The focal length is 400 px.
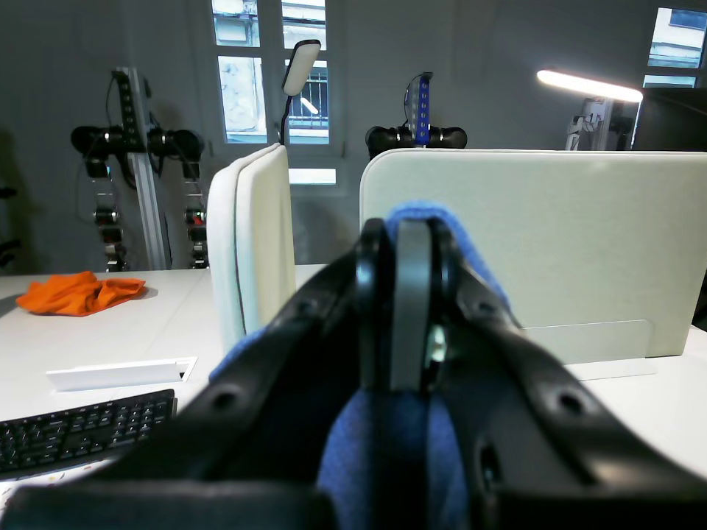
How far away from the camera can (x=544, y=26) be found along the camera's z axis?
2.354m

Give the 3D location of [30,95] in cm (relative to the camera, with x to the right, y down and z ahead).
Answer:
(-174.9, -92.9, 242.0)

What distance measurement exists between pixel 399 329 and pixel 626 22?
10.610ft

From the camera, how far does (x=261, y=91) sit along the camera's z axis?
2.538 meters

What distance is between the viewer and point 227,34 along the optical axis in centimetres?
244.8

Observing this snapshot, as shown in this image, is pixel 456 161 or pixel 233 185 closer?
pixel 233 185

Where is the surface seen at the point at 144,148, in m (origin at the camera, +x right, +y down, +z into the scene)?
(-0.751, -0.426, 1.575)

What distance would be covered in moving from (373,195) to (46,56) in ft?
8.404

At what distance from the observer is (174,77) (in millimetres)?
2442

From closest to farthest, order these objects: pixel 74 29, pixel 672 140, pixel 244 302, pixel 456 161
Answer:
1. pixel 244 302
2. pixel 456 161
3. pixel 672 140
4. pixel 74 29

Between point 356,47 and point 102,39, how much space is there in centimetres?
137.7

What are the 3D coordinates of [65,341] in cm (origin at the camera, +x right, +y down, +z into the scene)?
(-68.6, 18.5, 105.7)

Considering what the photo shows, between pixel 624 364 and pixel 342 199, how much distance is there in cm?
206.5

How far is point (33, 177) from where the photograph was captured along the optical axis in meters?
2.523

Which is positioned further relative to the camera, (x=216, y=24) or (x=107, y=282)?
(x=216, y=24)

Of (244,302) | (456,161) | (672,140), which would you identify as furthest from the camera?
(672,140)

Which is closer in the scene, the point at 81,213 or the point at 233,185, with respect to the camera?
the point at 233,185

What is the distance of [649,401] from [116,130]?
1808mm

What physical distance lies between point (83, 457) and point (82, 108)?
7.977ft

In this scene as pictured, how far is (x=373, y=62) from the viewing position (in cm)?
242.9

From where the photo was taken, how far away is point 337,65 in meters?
2.432

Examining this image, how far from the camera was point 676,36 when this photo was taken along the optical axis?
7.753 ft

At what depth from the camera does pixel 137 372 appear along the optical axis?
2.739ft
